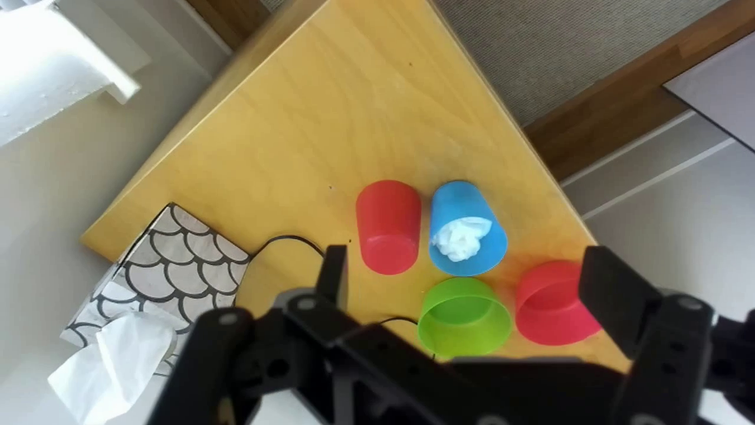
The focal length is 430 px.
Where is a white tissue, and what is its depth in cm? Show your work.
Pixel: (127, 357)
Opposite edges: (95, 336), (144, 389)
Apparent size = √((144 − 95)² + (389 − 336)²) = 72 px
True size ≈ 6.3 cm
Depth = focal length × true size ÷ apparent size = 430 × 6.3 ÷ 72 = 37.6 cm
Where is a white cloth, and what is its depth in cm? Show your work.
Pixel: (462, 239)
Opposite edges: (442, 226), (480, 245)
Apparent size = √((480 − 442)² + (245 − 226)²) = 42 px
True size ≈ 4.6 cm
Depth = focal length × true size ÷ apparent size = 430 × 4.6 ÷ 42 = 47.1 cm
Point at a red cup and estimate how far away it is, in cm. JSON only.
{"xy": [389, 215], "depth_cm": 43.0}
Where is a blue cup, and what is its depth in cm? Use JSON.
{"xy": [457, 198], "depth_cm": 43.3}
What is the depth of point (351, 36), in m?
0.388
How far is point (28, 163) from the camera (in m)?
0.540
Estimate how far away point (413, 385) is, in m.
0.080
